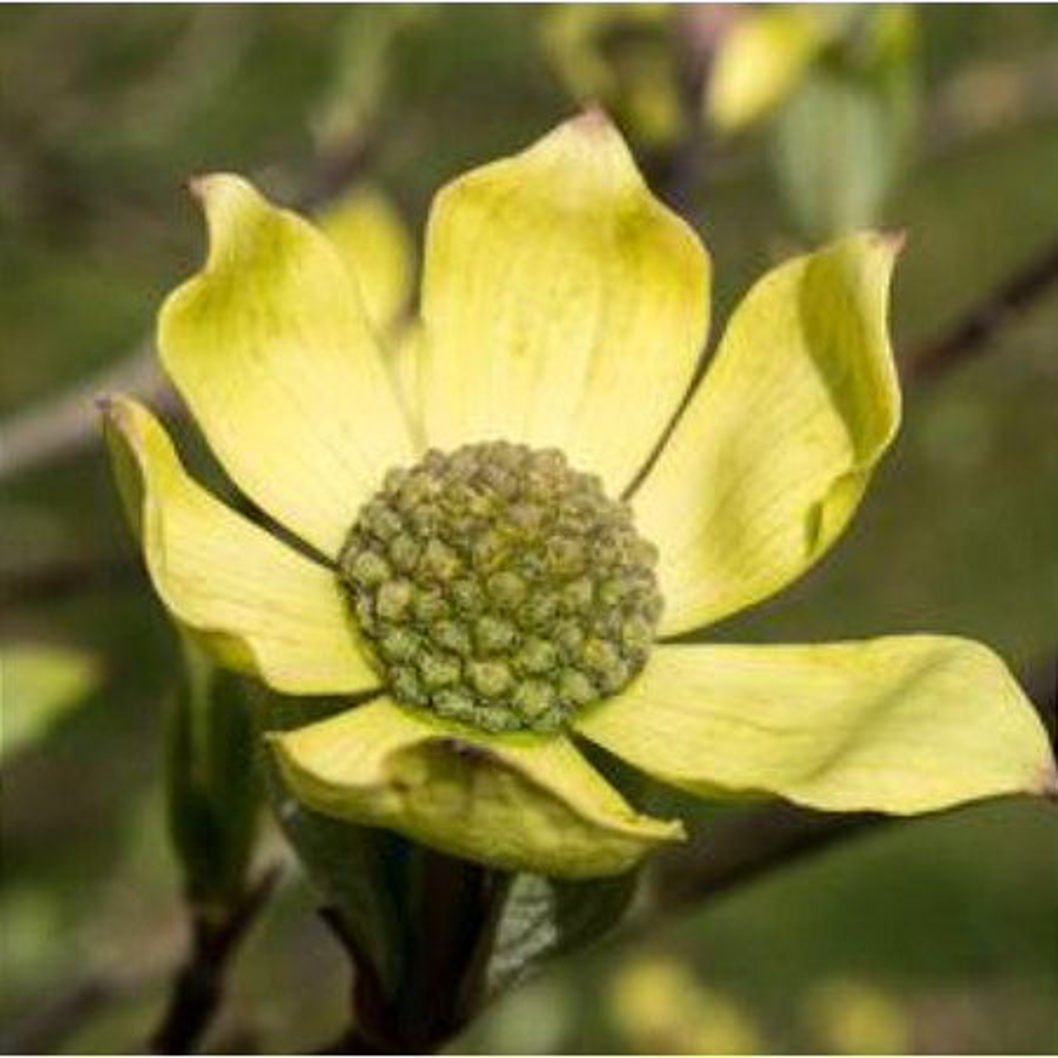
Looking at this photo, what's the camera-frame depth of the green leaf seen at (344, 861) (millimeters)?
229
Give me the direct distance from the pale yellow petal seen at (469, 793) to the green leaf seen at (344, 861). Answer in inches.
1.0
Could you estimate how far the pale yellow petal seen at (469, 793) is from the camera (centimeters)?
20.5
